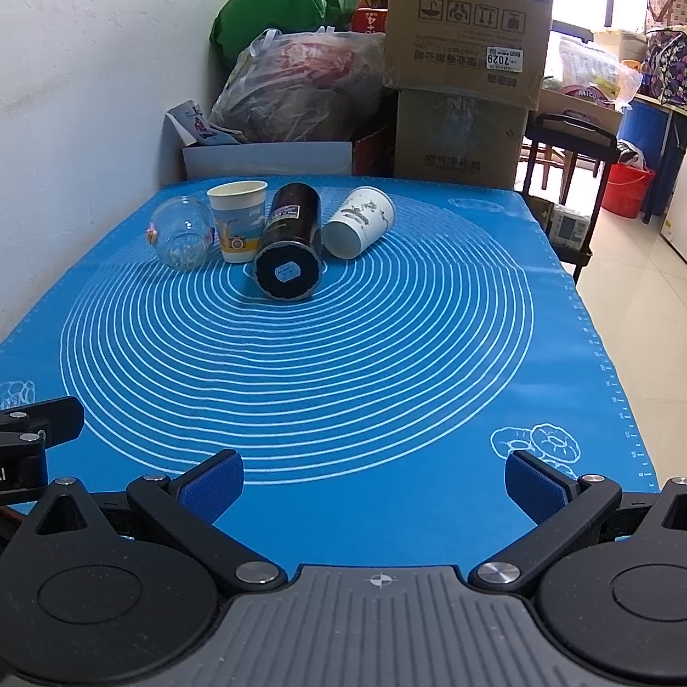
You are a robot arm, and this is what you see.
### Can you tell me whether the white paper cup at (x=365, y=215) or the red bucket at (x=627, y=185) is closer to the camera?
the white paper cup

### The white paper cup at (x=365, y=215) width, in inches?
2.2 in

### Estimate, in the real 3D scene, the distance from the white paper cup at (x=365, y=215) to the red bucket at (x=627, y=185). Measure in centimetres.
210.3 cm

